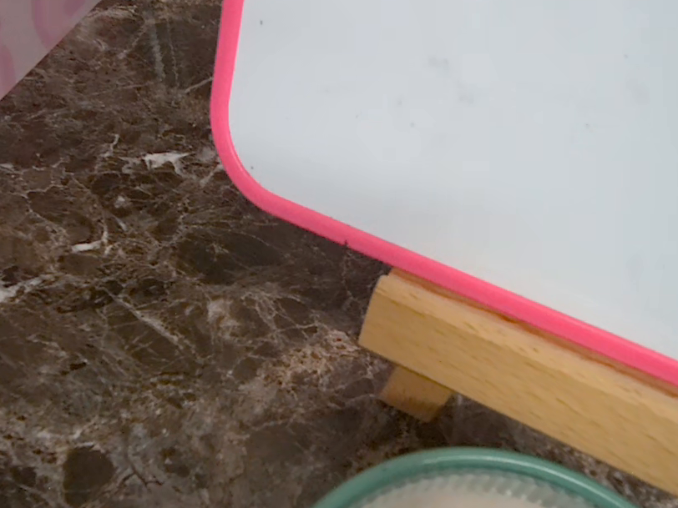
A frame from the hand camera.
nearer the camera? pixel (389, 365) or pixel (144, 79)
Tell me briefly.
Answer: Pixel (389, 365), by the look of it.
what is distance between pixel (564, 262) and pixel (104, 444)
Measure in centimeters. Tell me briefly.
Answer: Estimated: 14.2 centimetres.
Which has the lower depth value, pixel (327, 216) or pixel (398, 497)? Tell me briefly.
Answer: pixel (398, 497)
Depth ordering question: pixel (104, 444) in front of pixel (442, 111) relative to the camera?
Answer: no
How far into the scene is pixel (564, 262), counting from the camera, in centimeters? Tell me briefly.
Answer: Depth: 13.5 centimetres.
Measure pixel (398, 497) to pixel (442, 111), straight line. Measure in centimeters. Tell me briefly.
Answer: Around 8.7 centimetres, point to point.
